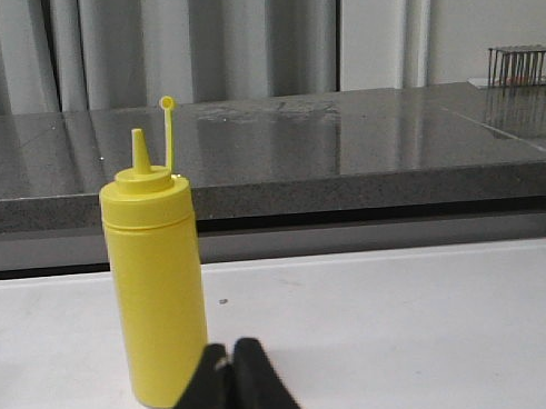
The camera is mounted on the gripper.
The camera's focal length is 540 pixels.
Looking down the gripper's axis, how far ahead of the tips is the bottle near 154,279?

22.0 cm.

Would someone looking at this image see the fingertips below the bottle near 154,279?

Yes.

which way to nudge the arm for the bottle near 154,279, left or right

Left.

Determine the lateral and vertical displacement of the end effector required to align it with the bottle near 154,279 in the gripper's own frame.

5.2 cm left, then 8.0 cm down.

